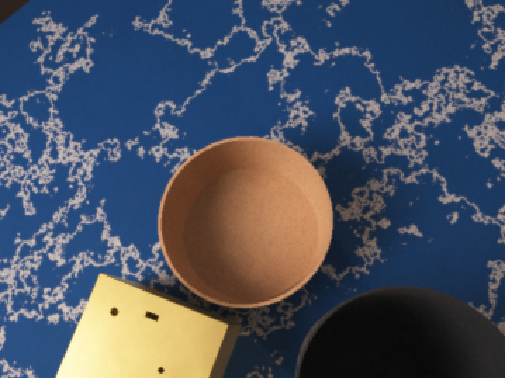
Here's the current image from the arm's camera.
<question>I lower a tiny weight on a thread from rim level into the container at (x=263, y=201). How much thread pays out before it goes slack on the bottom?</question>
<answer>4.9 centimetres</answer>
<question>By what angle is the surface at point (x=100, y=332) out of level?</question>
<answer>0 degrees</answer>
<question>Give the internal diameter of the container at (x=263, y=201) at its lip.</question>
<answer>11.9 centimetres</answer>
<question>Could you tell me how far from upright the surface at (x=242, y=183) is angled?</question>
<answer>90 degrees</answer>
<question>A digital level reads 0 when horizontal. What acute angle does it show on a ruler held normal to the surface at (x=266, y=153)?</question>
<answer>4 degrees</answer>
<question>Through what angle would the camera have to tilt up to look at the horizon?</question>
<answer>73 degrees</answer>
